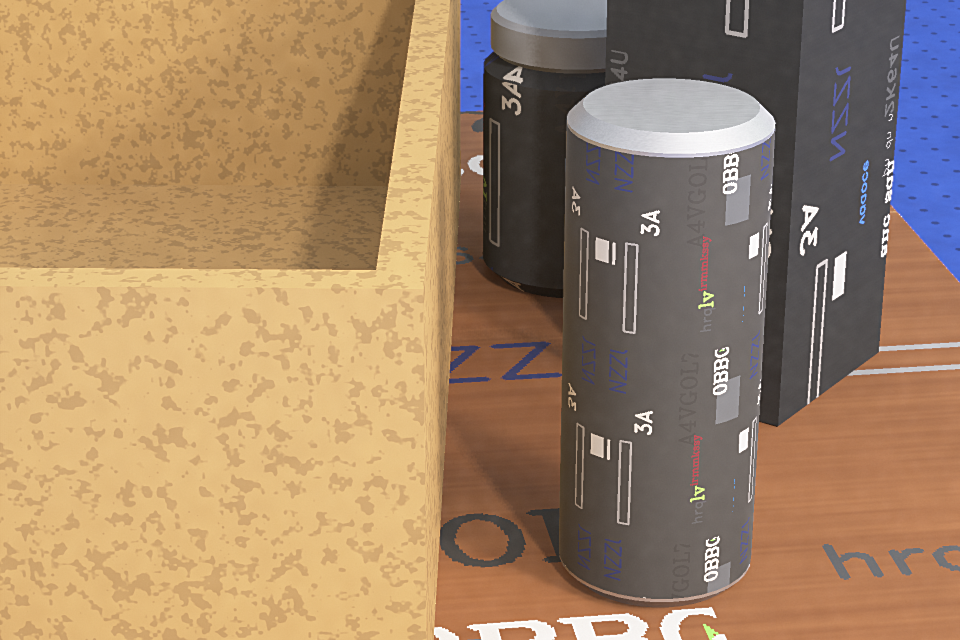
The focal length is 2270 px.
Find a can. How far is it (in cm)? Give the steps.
Position in the image: (663, 337)
Endpoints: (661, 606), (671, 79)
Span in the image = sqrt((671 - 661)**2 + (606 - 79)**2) = 527 px
Actual span ~ 14.0 cm
Distance from the camera = focal length * actual span / span in the image = 2270 * 14.0 / 527 = 60.3 cm
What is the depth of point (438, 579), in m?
0.622
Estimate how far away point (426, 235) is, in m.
0.530
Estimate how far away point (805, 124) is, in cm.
67.5
